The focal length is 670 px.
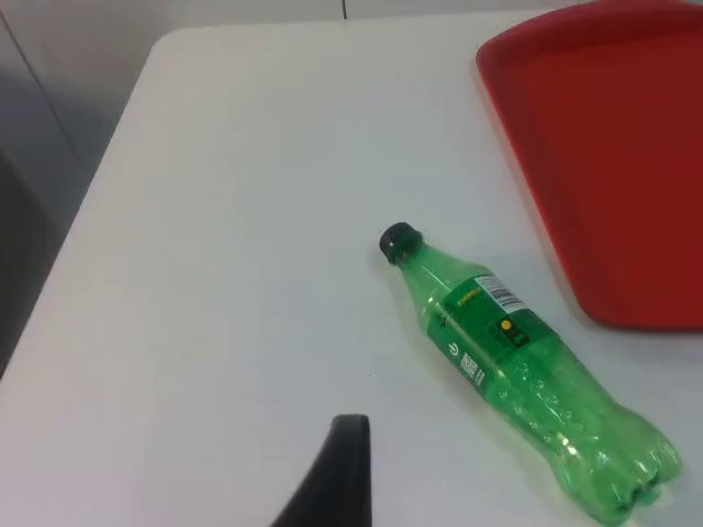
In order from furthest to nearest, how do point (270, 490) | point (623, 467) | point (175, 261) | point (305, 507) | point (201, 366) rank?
point (175, 261) → point (201, 366) → point (270, 490) → point (623, 467) → point (305, 507)

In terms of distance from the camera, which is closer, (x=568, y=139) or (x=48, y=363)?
(x=48, y=363)

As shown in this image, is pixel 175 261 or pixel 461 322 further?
pixel 175 261

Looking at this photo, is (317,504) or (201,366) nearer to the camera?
(317,504)

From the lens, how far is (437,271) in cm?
45.9

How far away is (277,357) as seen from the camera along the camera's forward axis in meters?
0.468

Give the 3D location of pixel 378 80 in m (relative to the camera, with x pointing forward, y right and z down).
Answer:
(0.670, 0.022, -0.194)

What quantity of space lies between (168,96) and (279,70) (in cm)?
11.5

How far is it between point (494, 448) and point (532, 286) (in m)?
0.132

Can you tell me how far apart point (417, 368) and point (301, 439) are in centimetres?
9.1

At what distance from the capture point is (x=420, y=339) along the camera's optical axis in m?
0.467

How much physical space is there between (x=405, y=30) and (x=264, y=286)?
367 millimetres

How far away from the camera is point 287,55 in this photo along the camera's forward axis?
71.4 cm

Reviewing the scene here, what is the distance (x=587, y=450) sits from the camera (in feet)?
1.189

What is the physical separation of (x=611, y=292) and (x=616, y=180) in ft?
0.390

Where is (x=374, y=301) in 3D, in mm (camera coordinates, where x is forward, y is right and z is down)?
(493, 13, 19)

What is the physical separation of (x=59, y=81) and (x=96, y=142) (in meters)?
0.101

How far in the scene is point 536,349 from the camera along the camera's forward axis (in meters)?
0.390

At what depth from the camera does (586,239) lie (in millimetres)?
513

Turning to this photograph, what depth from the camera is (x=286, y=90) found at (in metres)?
0.674

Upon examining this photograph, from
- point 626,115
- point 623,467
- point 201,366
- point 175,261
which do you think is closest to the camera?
point 623,467

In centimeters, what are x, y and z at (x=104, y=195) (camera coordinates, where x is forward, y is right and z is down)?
(59.2, -21.9, -7.0)

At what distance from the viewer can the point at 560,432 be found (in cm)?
36.9
